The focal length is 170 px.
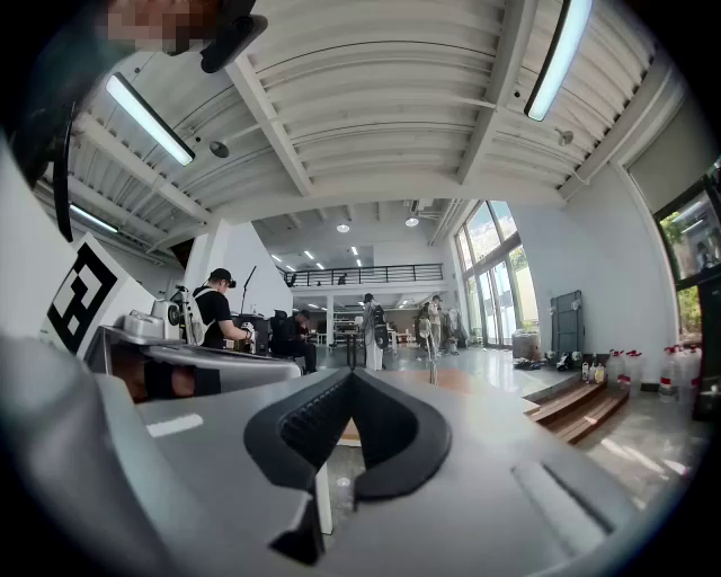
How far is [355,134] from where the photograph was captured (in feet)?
4.516

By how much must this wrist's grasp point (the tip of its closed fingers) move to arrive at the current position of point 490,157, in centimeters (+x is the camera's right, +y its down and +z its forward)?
(158.2, -156.7, 131.6)

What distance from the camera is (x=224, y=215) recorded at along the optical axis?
2.140 m

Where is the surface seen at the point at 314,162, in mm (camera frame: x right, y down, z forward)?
(-499, -1424, 1707)

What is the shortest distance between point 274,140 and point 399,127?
119.3 centimetres

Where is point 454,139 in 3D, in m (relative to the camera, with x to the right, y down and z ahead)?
(1.017, -1.531, 1.316)

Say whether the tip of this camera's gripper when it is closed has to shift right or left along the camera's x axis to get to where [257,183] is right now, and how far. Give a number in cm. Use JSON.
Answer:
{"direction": "left", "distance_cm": 131.6}

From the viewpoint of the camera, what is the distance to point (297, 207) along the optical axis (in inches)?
82.70

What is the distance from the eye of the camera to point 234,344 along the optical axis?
66.92 inches

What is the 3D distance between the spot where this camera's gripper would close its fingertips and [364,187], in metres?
2.146

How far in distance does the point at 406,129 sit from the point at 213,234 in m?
2.850

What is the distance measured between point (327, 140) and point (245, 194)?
4.729 ft

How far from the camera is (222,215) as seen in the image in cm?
213.2

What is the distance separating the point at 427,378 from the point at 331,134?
7.711ft

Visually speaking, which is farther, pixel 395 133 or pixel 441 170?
pixel 441 170

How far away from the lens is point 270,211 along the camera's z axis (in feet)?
6.978

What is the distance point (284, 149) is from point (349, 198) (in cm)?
93.9

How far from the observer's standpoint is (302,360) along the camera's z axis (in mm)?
2736

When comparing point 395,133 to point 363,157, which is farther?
point 363,157

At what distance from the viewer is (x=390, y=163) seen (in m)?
1.730

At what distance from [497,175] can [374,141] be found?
168.2 cm

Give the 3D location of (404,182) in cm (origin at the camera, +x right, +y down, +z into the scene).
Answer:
(56.7, -123.5, 182.4)

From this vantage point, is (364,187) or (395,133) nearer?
(395,133)

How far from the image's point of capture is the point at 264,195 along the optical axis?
6.775ft
